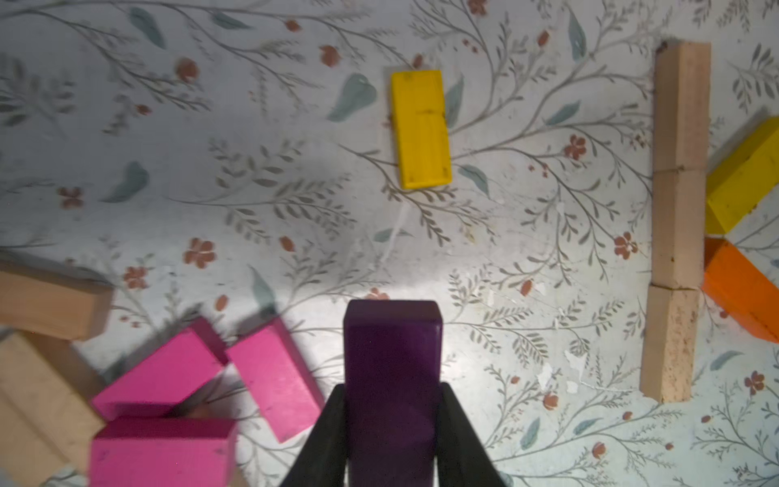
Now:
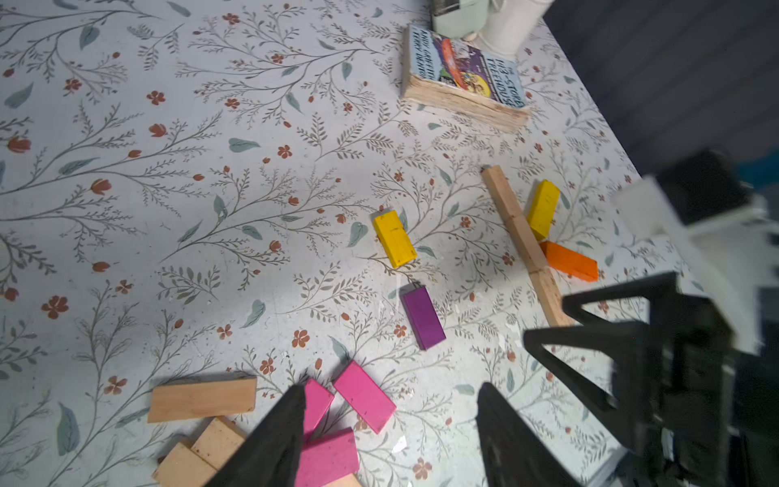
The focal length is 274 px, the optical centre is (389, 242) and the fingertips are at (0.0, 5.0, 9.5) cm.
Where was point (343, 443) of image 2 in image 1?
[207, 450]
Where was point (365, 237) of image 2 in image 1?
[367, 111]
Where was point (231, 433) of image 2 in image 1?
[41, 363]
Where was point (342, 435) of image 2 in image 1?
[207, 438]
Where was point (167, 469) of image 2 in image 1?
out of view
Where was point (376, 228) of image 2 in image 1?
[390, 99]
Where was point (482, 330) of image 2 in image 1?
[519, 347]
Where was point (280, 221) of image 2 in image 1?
[207, 21]
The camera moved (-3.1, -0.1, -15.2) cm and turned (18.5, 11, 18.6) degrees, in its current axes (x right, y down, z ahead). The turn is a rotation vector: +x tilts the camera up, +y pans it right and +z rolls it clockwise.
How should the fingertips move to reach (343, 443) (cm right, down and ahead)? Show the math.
In image 1: (207, 450)
Lens distortion: small
With the camera's turn undone = (207, 450) rotated by (-18.5, -11, -18.6) degrees = (150, 831)
Shift in y = 831 - 443 = 388 px
Pixels from centre = 831 - 242 = 589 px
Depth = (focal length * move down - pixels from centre * move ahead) / shift = (274 * (-0.1) - 589 * (-15.2)) / 388 = (-27.4 - (-8952.8)) / 388 = 8925.4 / 388 = 23.0 cm
Right of the camera ≈ -3.8 cm
Down from the camera ≈ 15.8 cm
Offset = (right, down, depth) - fingertips = (-3.8, 15.8, 23.0) - (0.0, 5.0, 9.5) = (-3.8, 10.8, 13.5) cm
If I closed now, would that point be between the fingertips? no
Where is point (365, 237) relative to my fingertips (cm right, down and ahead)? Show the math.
In image 1: (367, 111)
Lens distortion: small
With the camera's turn undone = (367, 111) rotated by (-18.5, -11, -18.6) degrees = (292, 225)
Shift in x = 292 - 365 = -73 px
Pixels from centre = 292 - 389 = -97 px
Depth = (focal length * move right - pixels from centre * move ahead) / shift = (274 * (-3.1) - (-97) * (-15.2)) / (-73) = (-849.4 - 1474.4) / (-73) = -2323.8 / (-73) = 31.8 cm
Right of the camera = (x - centre x) * depth / focal length = (365 - 389) * 31.8 / 274 = -2.8 cm
Down from the camera = (y - centre y) * depth / focal length = (237 - 242) * 31.8 / 274 = -0.6 cm
Offset = (right, down, depth) - fingertips = (-2.8, -0.6, 31.8) - (0.0, 5.0, 9.5) = (-2.8, -5.6, 22.3) cm
If I closed now, would that point be between the fingertips? no
